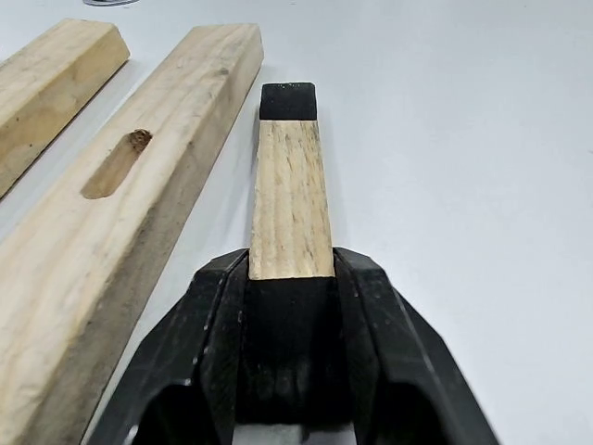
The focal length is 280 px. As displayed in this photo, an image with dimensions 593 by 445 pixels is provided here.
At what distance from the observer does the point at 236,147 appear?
14.4 cm

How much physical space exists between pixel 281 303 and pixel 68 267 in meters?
0.060

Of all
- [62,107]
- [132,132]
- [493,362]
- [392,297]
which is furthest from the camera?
[62,107]

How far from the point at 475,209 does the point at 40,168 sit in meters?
0.203

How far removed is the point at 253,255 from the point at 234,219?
0.032 metres

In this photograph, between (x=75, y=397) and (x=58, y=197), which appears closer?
(x=75, y=397)

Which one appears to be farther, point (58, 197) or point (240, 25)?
point (240, 25)

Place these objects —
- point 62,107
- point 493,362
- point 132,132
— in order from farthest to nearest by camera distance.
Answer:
point 62,107
point 132,132
point 493,362

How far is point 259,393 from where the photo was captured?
0.247ft

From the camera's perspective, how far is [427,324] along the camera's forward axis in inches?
2.42

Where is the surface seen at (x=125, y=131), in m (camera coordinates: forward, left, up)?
(0.114, 0.068, 0.044)

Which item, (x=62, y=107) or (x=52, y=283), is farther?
(x=62, y=107)

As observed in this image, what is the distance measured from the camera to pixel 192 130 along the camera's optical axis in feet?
0.374

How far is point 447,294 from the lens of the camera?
10.3cm

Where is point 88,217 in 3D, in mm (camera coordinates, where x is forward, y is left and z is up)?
(89, 65, 7)

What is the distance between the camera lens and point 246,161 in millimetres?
138

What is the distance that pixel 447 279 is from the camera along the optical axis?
0.106 metres

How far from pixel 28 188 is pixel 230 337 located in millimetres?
131

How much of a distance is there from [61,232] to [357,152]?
0.403ft

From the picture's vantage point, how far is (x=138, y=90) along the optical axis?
13.1 centimetres

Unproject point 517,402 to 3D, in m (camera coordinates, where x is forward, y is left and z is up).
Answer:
(0.084, -0.067, -0.049)

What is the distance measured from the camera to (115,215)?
8.9cm
